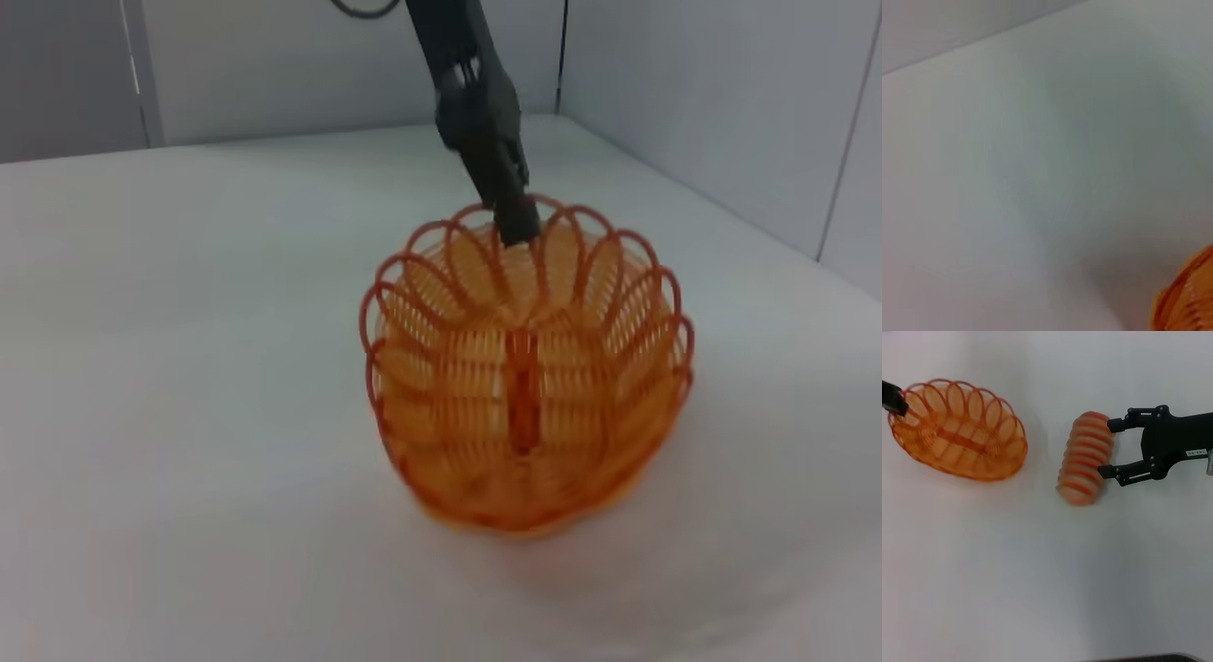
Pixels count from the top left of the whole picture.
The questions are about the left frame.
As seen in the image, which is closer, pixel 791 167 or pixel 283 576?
pixel 283 576

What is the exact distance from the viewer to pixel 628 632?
293mm

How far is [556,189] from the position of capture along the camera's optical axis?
666 mm

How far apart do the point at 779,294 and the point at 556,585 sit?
0.932 feet

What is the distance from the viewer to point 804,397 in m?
0.42

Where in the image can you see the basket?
(531, 400)

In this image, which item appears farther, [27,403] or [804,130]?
[804,130]

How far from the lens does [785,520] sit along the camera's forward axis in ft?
1.13

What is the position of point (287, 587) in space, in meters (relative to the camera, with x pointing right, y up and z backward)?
(-0.059, -0.094, -0.308)

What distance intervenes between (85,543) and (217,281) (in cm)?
22.9

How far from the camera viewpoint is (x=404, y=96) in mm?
793

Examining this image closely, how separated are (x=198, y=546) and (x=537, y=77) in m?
0.63

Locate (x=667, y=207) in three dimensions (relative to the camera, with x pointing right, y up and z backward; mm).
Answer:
(165, 95, -636)

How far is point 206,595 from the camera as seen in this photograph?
12.01 inches

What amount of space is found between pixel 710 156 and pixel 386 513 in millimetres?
419

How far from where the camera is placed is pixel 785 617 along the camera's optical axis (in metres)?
0.30

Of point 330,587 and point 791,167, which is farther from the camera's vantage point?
point 791,167

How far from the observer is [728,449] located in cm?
38.3
